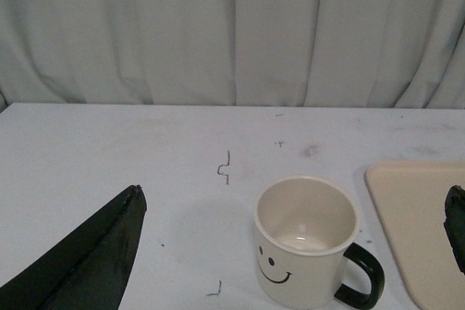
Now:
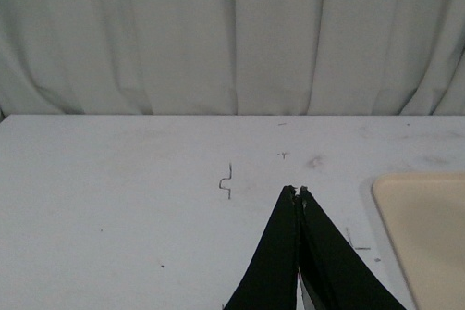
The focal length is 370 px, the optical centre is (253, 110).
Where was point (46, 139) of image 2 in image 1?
[49, 126]
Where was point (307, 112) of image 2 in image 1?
[304, 104]
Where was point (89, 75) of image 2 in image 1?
[91, 64]
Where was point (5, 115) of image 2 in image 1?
[8, 103]
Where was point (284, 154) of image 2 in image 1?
[280, 143]
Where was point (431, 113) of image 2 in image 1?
[424, 106]
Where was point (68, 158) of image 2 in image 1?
[71, 145]
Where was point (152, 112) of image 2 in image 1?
[152, 102]
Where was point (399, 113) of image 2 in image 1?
[394, 105]
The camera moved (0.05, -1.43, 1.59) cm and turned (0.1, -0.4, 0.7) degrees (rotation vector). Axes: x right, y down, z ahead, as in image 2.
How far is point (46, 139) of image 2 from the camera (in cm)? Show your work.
Same point in image 1: (49, 126)
Lens distortion: small
Corrected for the turn = (49, 126) rotated by (-0.1, 0.4, -0.7) degrees = (53, 129)
Shift in y = 129 - 139 = -10 px
Pixels from centre = 129 - 110 = 19 px
Depth = (focal length * move down - pixels from centre * move ahead) / shift = (370 * (-1.43) - 19 * 1.59) / (-10) = (-529.1 - 30.21) / (-10) = -559.31 / (-10) = 55.9 cm
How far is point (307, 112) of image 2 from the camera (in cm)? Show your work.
Same point in image 1: (304, 104)
Lens distortion: small
Corrected for the turn = (304, 104) rotated by (-0.1, 0.4, -0.7) degrees = (307, 104)
Shift in y = 104 - 112 = -8 px, too small to triangulate
Depth ~ 61.0 cm
